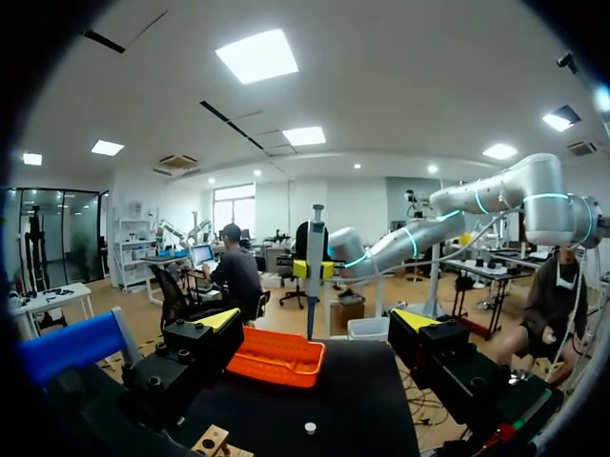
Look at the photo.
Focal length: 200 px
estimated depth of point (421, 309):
216 cm
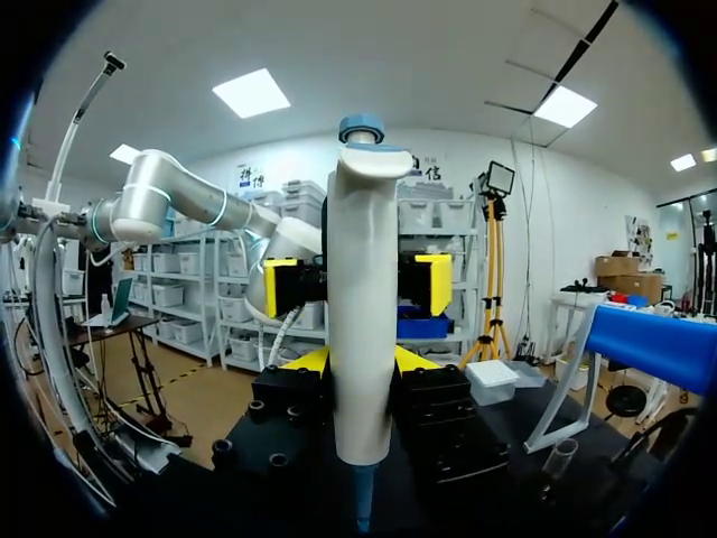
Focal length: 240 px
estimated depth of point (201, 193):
44 cm
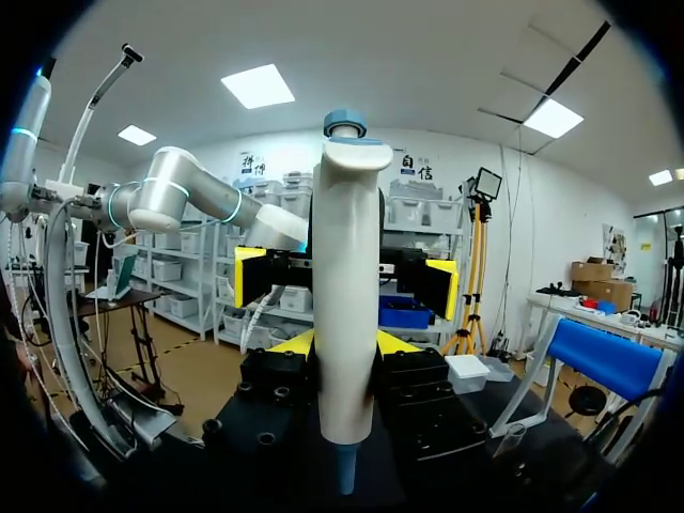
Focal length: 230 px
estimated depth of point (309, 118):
228 cm
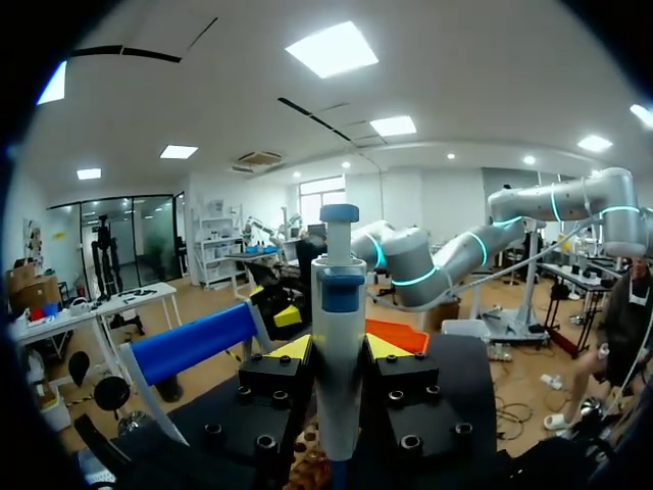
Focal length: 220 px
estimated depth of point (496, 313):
194 cm
